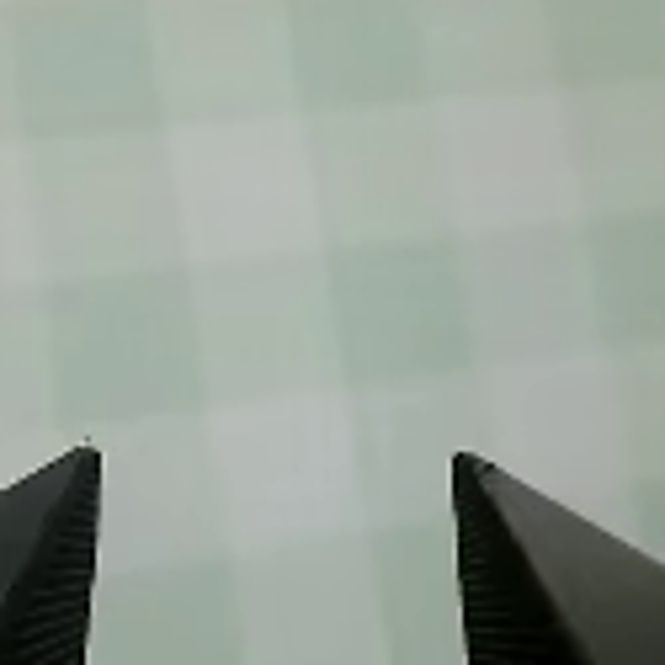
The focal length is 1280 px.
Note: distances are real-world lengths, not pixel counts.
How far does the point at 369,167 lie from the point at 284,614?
0.125 m

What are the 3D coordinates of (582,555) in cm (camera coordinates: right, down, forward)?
(1.9, 1.7, 9.6)

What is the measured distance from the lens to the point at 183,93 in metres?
0.350

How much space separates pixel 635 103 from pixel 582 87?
0.017 metres

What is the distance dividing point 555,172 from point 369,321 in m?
0.072

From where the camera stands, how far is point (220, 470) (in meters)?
0.341

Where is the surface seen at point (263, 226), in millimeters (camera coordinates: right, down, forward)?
(-19, -29, 351)

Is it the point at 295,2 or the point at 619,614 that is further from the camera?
the point at 295,2

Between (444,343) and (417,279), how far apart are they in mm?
19

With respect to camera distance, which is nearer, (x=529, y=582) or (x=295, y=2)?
(x=529, y=582)

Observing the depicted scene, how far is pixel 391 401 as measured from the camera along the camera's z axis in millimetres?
353

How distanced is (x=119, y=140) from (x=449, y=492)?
132mm

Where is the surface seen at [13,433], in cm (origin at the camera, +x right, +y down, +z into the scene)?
(-8.3, 2.6, 33.0)

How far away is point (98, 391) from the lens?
1.103 ft

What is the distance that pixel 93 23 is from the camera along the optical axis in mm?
346

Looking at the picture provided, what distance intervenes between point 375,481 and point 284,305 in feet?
0.177

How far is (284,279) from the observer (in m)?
0.351

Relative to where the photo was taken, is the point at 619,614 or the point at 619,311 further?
the point at 619,311

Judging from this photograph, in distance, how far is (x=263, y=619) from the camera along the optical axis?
33.8 centimetres

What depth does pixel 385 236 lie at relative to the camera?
35.9 centimetres

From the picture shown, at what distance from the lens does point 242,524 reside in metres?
0.340
